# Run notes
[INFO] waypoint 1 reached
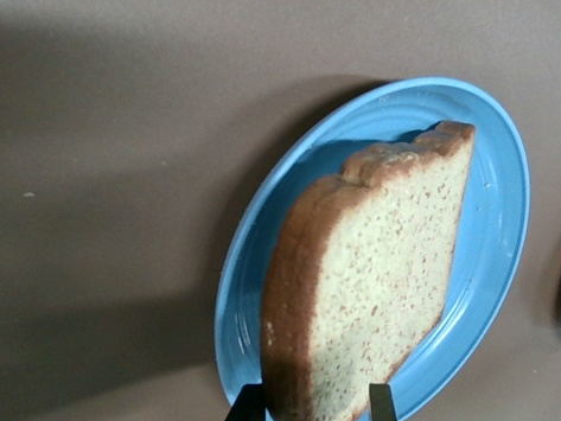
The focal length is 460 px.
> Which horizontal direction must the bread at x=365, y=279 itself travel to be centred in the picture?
left
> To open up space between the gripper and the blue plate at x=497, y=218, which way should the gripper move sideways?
left
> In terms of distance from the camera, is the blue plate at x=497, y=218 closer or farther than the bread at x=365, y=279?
farther
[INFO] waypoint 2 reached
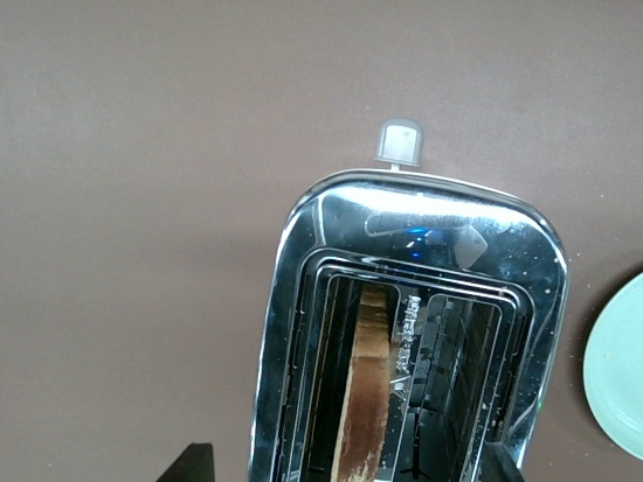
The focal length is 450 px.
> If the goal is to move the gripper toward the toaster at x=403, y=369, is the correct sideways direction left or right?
right
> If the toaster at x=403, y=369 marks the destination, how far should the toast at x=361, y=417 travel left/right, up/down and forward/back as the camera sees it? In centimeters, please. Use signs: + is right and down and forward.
[2.0, -1.4, 3.7]
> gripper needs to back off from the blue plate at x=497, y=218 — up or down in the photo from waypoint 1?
down
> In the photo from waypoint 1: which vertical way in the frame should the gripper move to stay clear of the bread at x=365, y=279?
down
